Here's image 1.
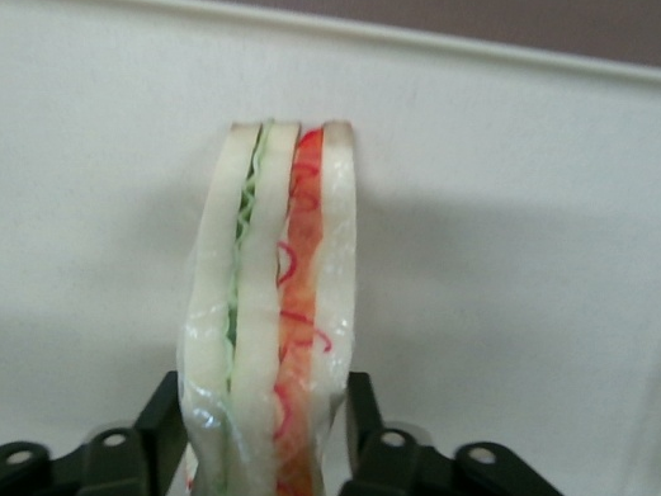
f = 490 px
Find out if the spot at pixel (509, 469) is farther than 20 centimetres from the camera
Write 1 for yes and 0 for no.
0
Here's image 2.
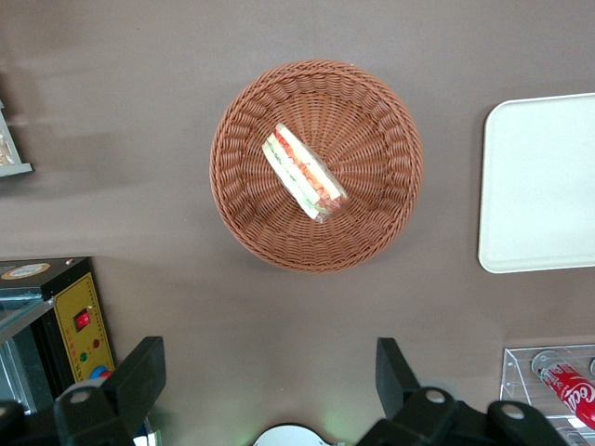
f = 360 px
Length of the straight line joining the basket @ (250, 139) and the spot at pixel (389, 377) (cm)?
Around 45.6 centimetres
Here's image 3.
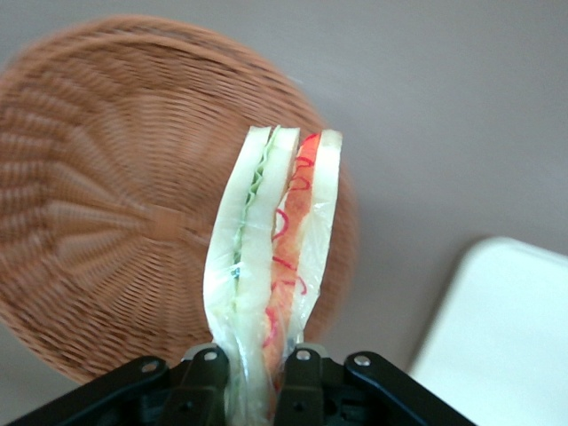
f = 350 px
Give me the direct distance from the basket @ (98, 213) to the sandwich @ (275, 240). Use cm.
Around 21.9 centimetres
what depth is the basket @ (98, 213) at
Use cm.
Around 29.1 centimetres
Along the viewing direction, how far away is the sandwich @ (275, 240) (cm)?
Around 13.7 centimetres
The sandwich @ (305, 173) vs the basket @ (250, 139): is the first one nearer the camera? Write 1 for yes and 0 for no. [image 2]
1
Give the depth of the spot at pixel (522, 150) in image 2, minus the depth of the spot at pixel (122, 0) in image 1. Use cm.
35.9 centimetres
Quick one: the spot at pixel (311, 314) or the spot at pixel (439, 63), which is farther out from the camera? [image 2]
The spot at pixel (311, 314)
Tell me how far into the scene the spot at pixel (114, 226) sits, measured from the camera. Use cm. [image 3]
Around 29.3 centimetres
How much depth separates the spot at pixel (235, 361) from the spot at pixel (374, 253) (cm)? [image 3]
Around 18.8 centimetres
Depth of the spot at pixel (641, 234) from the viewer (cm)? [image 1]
Around 21.4 centimetres
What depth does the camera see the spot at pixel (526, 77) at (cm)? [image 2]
Around 50.7 centimetres
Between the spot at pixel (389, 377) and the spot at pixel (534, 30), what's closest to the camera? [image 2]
The spot at pixel (389, 377)
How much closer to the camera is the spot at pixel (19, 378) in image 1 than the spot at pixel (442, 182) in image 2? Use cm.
34.3 centimetres
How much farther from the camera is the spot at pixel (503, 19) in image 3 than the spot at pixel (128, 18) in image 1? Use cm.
8.8 centimetres
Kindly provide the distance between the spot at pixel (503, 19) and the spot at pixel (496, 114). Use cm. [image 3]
Around 7.0 centimetres
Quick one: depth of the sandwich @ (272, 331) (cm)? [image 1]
Around 13.9 centimetres
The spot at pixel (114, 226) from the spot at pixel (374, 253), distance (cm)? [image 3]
Around 22.7 centimetres
